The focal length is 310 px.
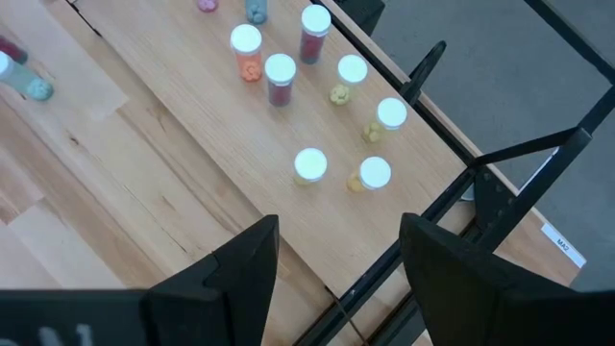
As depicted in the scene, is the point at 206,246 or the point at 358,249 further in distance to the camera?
the point at 206,246

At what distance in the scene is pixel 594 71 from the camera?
145.8 cm

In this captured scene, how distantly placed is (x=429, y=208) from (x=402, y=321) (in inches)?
4.84

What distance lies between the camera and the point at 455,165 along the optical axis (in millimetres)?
334

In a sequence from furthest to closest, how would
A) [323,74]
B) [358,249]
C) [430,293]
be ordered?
[323,74], [358,249], [430,293]

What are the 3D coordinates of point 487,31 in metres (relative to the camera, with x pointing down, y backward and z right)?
(-0.664, -1.433, 0.816)

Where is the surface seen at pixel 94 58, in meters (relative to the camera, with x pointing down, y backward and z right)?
(-0.134, -0.356, -0.250)

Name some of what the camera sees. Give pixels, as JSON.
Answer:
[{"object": "yellow bottles", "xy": [374, 129]}]

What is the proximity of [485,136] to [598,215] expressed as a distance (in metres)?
0.598

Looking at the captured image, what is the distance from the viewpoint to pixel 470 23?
143.1 centimetres

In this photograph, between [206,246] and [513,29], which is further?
[513,29]

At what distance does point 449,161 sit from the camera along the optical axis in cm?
33.4

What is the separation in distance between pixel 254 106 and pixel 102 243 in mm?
215

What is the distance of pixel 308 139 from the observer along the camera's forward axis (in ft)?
1.056

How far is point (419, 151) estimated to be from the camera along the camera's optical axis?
1.089 ft

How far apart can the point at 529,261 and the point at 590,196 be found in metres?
1.371

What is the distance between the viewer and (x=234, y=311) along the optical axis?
64mm

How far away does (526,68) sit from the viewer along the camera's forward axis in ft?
4.664
